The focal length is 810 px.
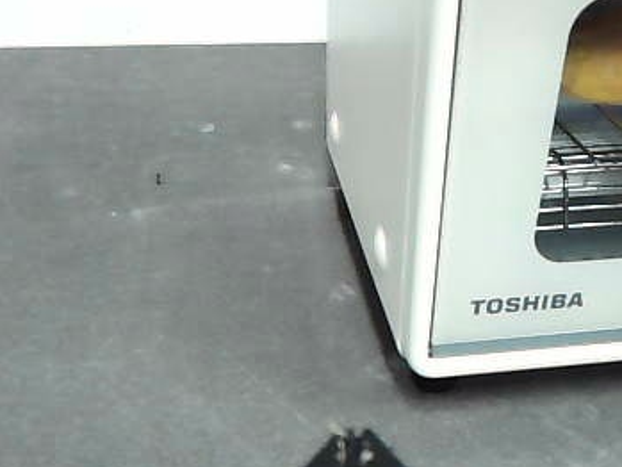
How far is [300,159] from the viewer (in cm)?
50.8

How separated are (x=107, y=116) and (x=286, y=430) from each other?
0.341 m

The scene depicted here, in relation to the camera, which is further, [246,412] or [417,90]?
[246,412]

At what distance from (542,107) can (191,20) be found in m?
0.529

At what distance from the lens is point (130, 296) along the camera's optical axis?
0.374 m

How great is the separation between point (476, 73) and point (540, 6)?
24 millimetres

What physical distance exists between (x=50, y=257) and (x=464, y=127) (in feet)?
0.804

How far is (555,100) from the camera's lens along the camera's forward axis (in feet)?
0.774

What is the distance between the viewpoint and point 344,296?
37.3 cm

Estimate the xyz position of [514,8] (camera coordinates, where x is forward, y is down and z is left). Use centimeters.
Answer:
(22.0, -6.0, -5.5)

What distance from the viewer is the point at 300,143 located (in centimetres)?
53.1

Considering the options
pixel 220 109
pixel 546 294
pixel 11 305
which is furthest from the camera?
pixel 220 109

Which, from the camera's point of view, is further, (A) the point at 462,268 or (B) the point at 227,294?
(B) the point at 227,294

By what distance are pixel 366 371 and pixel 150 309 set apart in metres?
0.105

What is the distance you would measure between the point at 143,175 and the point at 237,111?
0.380 feet

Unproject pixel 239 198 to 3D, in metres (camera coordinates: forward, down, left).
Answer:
(0.461, -0.019, 0.040)

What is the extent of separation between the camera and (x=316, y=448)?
28.7cm

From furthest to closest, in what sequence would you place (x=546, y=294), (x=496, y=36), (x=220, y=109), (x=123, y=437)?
1. (x=220, y=109)
2. (x=123, y=437)
3. (x=546, y=294)
4. (x=496, y=36)

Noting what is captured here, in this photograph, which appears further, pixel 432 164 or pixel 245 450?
pixel 245 450

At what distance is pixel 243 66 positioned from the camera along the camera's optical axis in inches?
26.29

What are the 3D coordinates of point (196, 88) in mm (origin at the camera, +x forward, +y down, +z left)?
(624, -109, 85)

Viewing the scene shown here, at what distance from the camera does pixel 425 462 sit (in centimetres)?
28.0

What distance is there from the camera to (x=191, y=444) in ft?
0.950
